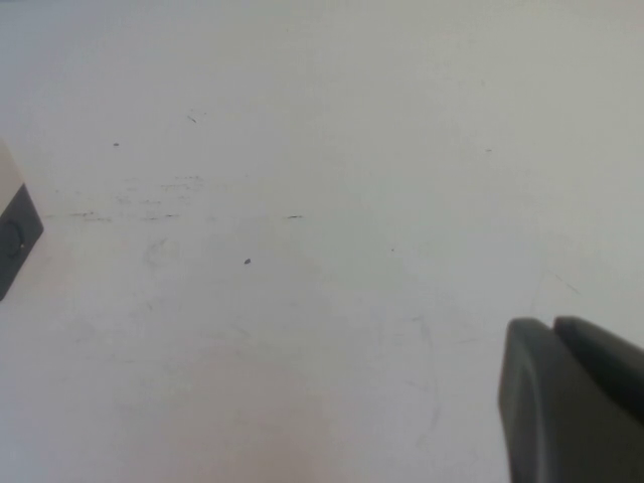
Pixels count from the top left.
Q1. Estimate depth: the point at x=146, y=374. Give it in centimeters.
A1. Maybe 29.3 centimeters.

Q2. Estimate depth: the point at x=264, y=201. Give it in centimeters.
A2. Maybe 39.3 centimeters.

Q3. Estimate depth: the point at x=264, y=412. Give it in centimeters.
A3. Maybe 27.0 centimeters.

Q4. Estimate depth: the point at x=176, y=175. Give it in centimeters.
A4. Maybe 42.2 centimeters.

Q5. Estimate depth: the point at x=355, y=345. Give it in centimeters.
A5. Maybe 29.6 centimeters.

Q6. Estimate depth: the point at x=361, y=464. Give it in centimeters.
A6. Maybe 24.6 centimeters.

